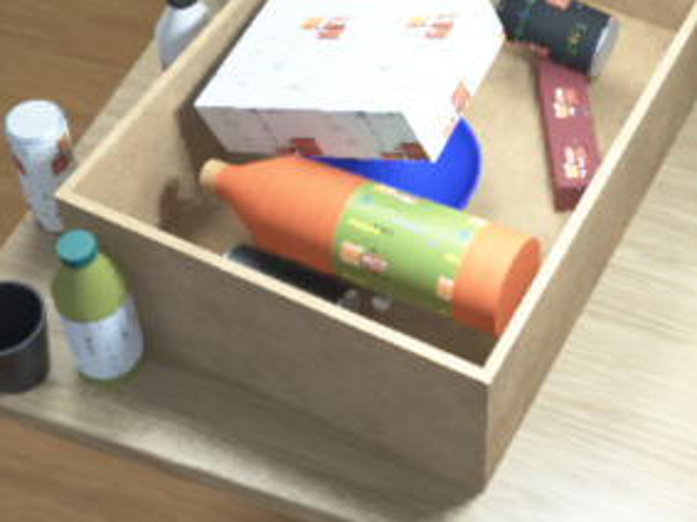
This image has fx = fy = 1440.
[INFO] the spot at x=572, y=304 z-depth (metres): 1.27
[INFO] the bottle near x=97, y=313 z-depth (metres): 1.22
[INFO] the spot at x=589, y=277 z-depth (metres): 1.30
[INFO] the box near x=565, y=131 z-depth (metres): 1.40
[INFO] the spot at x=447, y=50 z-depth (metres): 1.19
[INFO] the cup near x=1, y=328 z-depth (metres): 1.32
